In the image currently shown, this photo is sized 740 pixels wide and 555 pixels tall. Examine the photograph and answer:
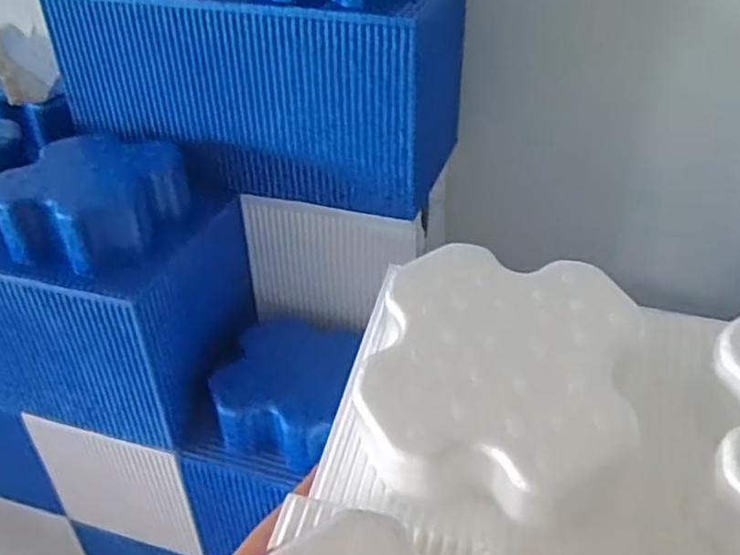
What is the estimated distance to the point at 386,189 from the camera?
51.6 centimetres

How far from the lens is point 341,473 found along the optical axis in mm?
321

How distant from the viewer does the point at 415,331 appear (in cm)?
30.6

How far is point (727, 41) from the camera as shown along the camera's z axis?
1.725 feet

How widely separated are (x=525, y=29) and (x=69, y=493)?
58.0cm

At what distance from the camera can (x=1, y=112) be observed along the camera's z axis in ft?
2.079

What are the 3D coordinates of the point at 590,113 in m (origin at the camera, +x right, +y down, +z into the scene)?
(0.194, -0.144, 0.595)

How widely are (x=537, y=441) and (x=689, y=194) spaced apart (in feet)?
1.343

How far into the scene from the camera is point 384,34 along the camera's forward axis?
45.6 centimetres

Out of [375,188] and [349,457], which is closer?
[349,457]

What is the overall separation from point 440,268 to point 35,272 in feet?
1.059

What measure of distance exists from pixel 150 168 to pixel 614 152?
39.5cm

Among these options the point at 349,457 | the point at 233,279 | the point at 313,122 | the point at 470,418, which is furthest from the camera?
the point at 233,279

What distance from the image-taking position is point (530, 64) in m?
0.587

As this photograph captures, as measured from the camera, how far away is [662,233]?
0.615 m

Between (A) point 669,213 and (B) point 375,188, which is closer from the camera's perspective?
(B) point 375,188

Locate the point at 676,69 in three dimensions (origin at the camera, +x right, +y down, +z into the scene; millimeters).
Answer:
(249, -169, 550)

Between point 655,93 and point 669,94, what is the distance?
0.038 ft

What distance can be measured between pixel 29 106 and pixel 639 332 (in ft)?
1.802

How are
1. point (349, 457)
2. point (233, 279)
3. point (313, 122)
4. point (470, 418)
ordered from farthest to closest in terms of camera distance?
1. point (233, 279)
2. point (313, 122)
3. point (349, 457)
4. point (470, 418)

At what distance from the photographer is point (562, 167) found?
2.061 feet

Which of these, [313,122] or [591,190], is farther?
[591,190]

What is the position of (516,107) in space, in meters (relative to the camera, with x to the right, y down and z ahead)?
(0.132, -0.153, 0.611)
